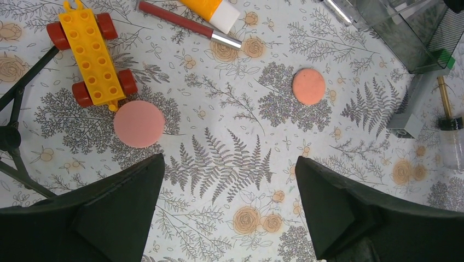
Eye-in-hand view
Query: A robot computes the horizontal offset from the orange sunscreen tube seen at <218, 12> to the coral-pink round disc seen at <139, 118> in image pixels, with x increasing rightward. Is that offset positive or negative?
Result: negative
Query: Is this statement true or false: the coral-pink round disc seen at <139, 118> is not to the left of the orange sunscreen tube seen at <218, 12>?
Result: false
